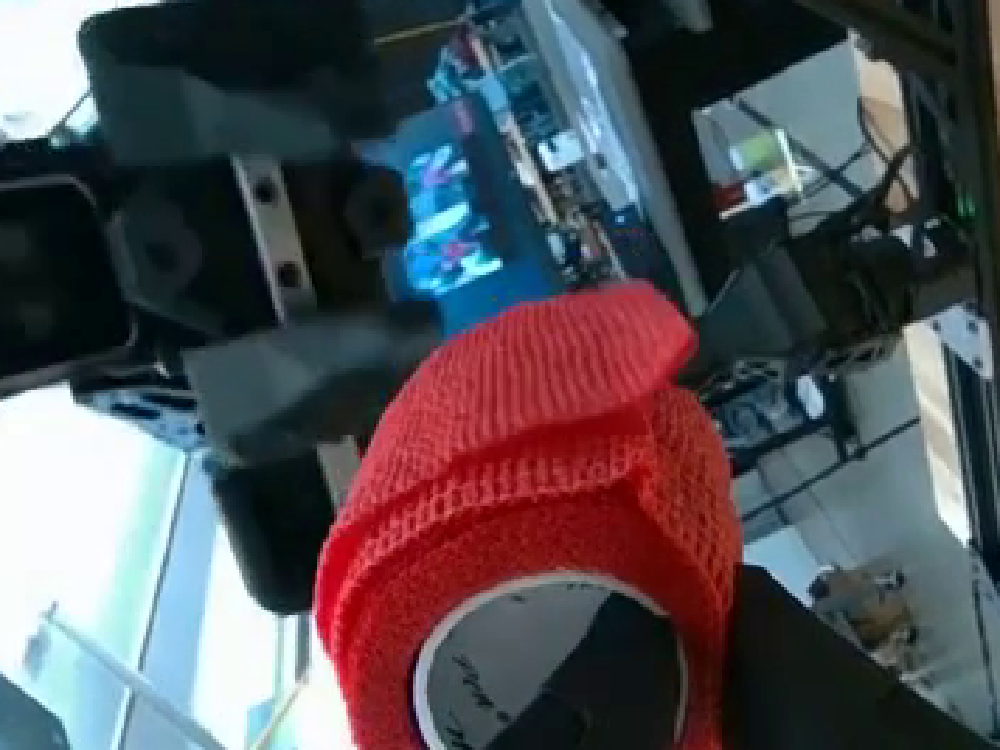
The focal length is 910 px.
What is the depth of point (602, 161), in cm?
121.8
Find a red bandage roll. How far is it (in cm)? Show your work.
Pixel: (537, 498)
Endpoints: (331, 539), (734, 567)
Size in pixels = sqrt((734 - 331)^2 + (567 - 539)^2) = 404 px
Real size ≈ 4.4 cm
Distance from the camera = focal length * real size / size in pixels = 910 * 4.4 / 404 = 9.9 cm
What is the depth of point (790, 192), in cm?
341.4
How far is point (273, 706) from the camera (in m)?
3.754
